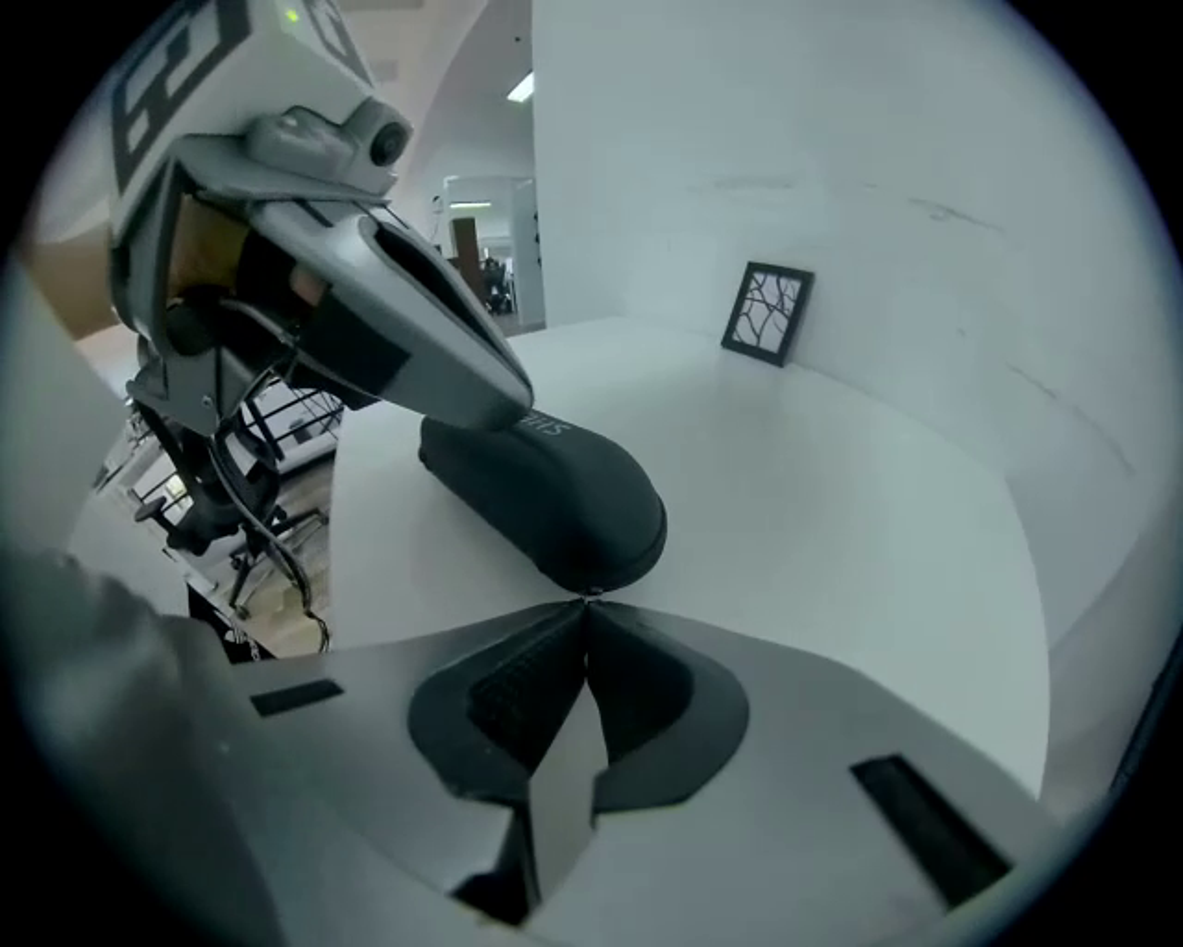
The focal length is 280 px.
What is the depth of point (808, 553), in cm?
13.8
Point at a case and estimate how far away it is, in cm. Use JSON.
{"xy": [546, 487], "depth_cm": 10.9}
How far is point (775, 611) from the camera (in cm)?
11.6
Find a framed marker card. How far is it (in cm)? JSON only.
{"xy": [766, 309], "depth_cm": 35.9}
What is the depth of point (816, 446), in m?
0.215
